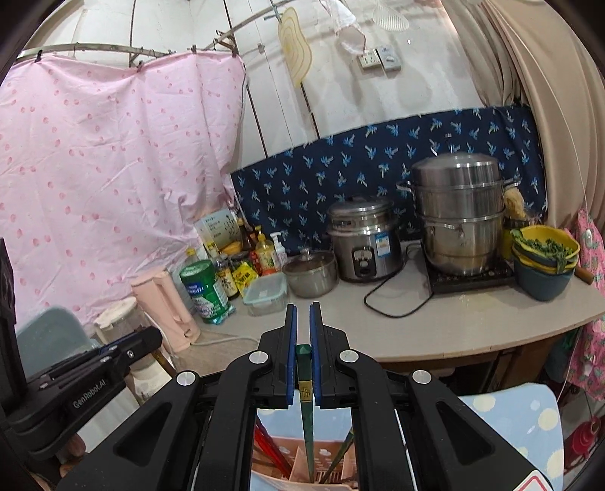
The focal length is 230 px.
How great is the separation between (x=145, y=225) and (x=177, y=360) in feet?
1.510

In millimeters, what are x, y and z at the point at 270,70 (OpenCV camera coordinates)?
(-171, -930, 909)

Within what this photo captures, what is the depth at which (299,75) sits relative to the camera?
0.692 meters

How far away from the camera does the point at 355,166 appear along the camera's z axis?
88.8 cm

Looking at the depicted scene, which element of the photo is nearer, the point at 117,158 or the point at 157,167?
the point at 117,158

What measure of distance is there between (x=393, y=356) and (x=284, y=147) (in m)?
1.010

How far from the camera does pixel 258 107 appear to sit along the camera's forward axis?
1.019 meters

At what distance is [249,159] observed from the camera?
1.148 m

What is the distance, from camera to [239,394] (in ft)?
0.193

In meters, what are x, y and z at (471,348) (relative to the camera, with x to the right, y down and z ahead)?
(0.362, 0.204, 0.383)

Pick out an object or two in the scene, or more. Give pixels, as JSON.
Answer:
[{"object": "blue dotted cloth", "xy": [510, 419]}, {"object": "green chopstick", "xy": [307, 408]}]

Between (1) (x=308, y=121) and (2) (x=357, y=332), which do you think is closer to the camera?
(2) (x=357, y=332)

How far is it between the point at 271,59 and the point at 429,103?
79.6 centimetres

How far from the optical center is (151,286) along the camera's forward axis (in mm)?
544

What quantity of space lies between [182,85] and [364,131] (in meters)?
0.812

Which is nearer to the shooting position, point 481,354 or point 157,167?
point 481,354

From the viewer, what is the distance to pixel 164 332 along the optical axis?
572mm

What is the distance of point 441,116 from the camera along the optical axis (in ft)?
2.208
